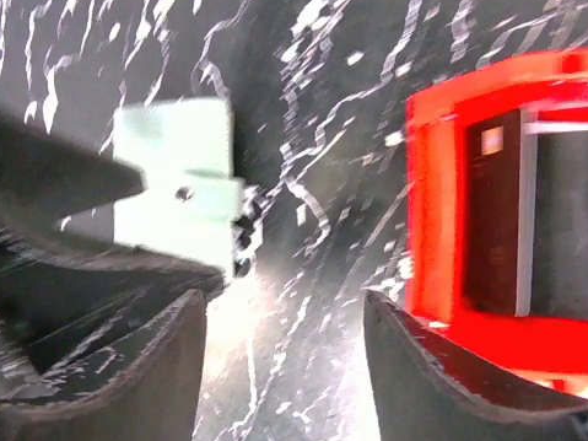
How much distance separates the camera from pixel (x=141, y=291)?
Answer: 6.5 inches
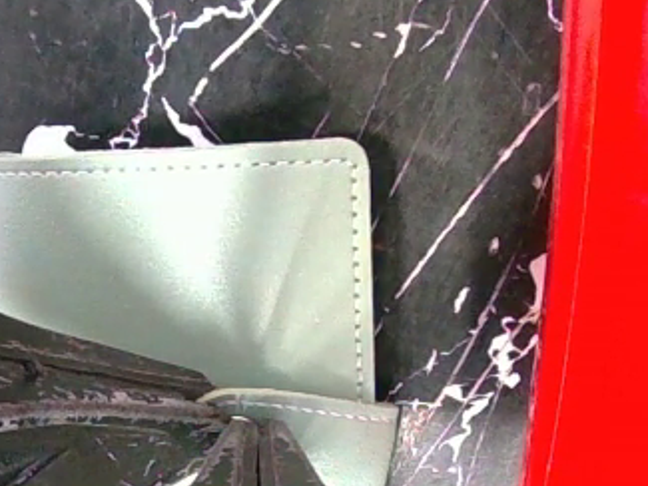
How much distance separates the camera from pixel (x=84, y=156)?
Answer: 6.0 inches
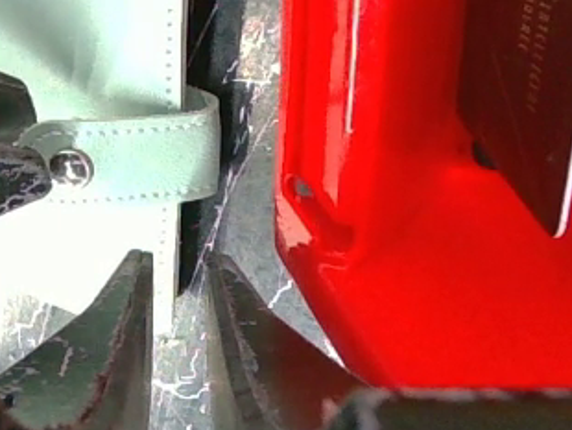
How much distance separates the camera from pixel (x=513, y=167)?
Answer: 4.3 inches
